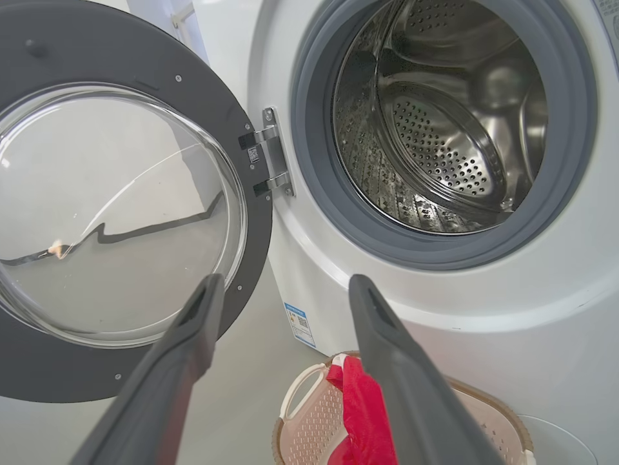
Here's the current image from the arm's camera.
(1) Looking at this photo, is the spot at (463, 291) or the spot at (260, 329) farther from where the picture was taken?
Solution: the spot at (260, 329)
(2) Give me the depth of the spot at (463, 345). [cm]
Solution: 39 centimeters
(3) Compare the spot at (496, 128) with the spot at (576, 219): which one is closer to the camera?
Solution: the spot at (576, 219)
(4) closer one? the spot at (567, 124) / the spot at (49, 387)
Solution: the spot at (567, 124)
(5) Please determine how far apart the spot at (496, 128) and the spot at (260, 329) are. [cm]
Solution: 64 centimeters
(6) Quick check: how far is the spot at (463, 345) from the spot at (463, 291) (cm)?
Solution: 7 centimeters
